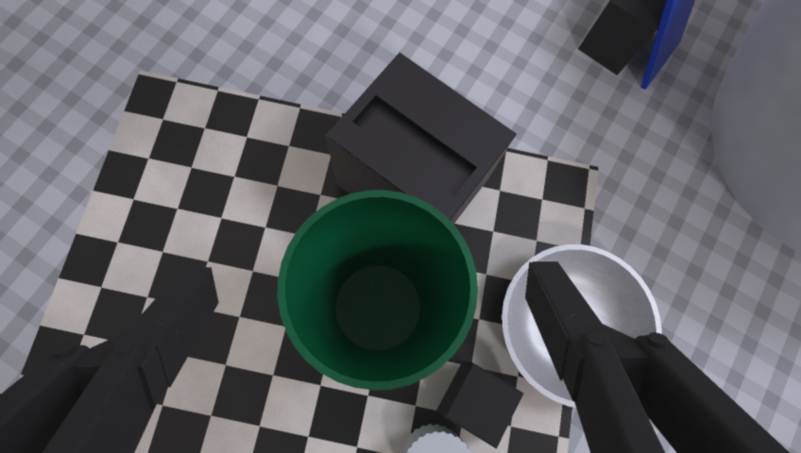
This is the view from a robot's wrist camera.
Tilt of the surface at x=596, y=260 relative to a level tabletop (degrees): 59°
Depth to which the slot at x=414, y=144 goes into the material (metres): 0.006 m
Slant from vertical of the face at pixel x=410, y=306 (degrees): 90°
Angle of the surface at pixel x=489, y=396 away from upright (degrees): 90°
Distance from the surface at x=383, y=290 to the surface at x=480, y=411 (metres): 0.086 m
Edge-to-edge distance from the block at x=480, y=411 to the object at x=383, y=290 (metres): 0.027 m
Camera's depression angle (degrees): 75°
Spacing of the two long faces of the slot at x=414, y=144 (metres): 0.019 m
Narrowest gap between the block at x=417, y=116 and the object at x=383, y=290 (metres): 0.009 m
